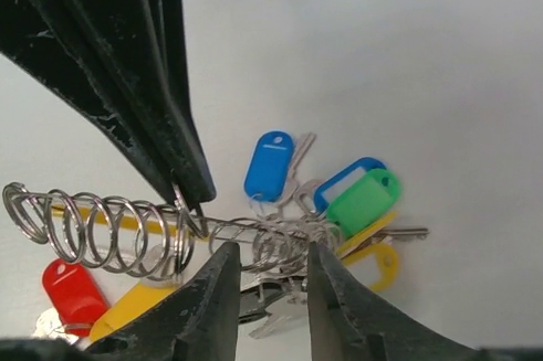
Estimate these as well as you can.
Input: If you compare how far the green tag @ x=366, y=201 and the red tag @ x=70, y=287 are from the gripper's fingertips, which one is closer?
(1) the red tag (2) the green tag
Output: (2) the green tag
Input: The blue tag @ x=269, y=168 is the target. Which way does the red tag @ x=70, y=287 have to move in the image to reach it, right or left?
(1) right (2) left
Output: (1) right
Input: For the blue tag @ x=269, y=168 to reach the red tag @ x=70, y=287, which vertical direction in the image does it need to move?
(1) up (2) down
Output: (2) down
